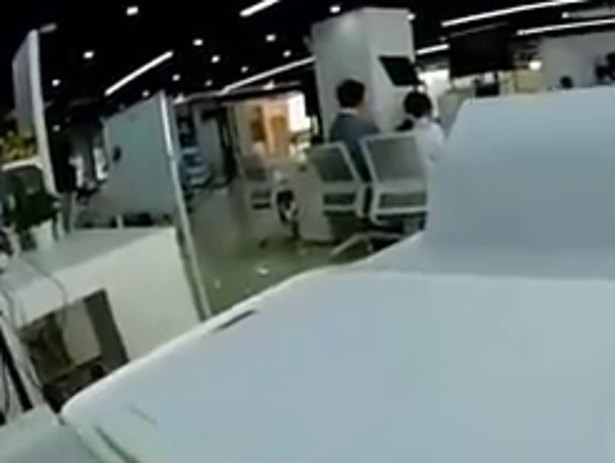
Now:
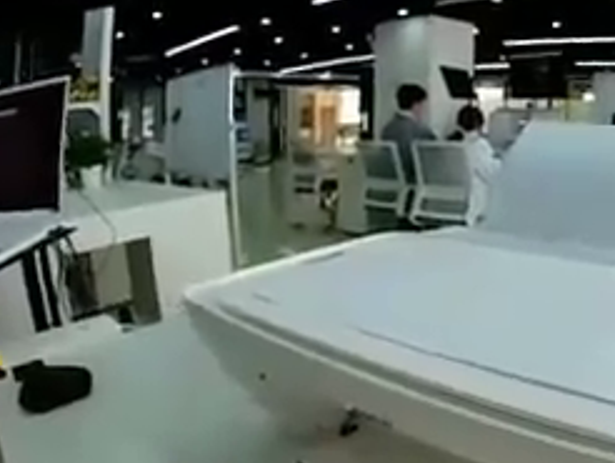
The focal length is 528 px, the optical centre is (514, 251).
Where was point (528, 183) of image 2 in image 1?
[474, 180]
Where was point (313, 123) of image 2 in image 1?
[265, 135]
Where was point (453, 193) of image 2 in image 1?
[411, 185]
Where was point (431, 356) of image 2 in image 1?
out of view
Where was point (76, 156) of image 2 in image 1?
[24, 216]
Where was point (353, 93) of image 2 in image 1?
[298, 99]
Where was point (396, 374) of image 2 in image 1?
out of view
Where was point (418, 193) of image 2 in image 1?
[376, 191]
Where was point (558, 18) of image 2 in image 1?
out of view
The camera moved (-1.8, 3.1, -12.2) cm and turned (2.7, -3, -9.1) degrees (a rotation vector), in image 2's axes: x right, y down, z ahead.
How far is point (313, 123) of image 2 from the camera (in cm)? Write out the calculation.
Match in image 1: (265, 135)
Lens distortion: too large to triangulate
Estimated depth ≈ 495.8 cm
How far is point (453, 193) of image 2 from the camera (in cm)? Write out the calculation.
Match in image 1: (411, 185)
Lens distortion: small
Without the rotation = (411, 185) rotated by (-2.7, 3, 9.1) degrees = (449, 197)
Parallax in x = 449 − 453 = -4 px, too small to triangulate
Estimated depth ≈ 335.6 cm
